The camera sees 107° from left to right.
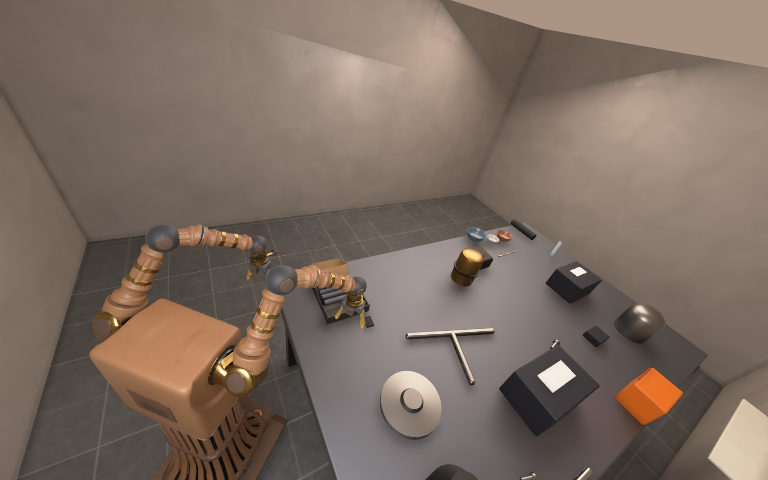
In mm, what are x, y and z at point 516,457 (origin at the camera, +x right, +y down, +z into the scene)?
(527, 864, 1138)

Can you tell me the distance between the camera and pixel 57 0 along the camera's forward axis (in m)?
1.700

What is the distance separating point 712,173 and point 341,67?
134.29 inches

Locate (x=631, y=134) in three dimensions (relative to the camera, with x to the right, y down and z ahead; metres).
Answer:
(2.515, -1.072, 2.910)

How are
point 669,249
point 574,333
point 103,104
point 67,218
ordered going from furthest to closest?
1. point 669,249
2. point 67,218
3. point 103,104
4. point 574,333

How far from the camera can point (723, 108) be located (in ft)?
7.782

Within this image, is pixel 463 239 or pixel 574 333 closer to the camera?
pixel 574 333

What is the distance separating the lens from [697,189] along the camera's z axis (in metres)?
2.577

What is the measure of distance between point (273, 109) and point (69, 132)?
1438mm

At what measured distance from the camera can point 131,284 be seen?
914 mm

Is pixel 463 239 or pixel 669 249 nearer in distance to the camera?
pixel 463 239

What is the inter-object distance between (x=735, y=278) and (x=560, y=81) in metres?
2.572

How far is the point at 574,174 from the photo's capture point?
342.9 cm

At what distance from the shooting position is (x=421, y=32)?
282.1 centimetres

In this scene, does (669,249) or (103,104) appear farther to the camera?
(669,249)

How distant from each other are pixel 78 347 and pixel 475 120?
446.5 centimetres

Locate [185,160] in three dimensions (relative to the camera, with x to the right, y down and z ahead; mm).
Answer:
(-1754, -702, 2530)

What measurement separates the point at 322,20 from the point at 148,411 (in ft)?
9.182

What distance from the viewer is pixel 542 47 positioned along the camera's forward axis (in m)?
3.499

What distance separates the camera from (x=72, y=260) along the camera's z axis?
7.410 feet

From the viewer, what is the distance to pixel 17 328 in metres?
1.570

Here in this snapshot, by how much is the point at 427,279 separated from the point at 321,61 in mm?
2155

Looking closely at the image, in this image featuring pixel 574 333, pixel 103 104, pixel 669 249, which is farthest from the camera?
pixel 669 249
